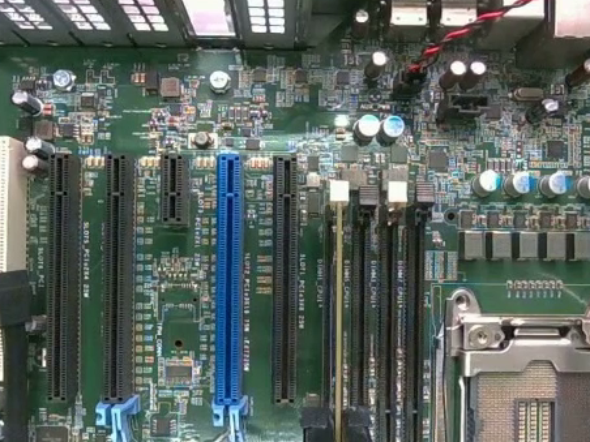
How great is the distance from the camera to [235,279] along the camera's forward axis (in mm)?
185

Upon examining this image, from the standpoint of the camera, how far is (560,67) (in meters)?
0.197

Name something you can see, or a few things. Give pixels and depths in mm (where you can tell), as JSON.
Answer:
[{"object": "ram stick", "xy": [338, 320]}, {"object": "empty processor socket", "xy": [533, 411], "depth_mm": 189}]

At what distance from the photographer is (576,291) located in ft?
0.638

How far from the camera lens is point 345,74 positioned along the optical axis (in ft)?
0.651

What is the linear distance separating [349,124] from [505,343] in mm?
102

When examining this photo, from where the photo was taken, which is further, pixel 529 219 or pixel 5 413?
pixel 529 219

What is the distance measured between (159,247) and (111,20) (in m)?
0.081

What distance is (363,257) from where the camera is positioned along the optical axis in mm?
192

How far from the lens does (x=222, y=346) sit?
18.3 centimetres

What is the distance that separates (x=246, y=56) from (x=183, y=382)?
0.126 m

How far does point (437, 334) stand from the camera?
0.192 meters

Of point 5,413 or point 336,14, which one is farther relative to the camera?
point 336,14

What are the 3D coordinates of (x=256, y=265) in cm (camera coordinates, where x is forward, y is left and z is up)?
(19.4, 1.4, -1.7)

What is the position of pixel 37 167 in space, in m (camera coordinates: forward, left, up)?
(0.185, 0.092, 0.019)

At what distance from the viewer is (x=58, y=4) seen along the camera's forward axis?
0.167 m

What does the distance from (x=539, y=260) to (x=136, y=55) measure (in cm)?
17.3
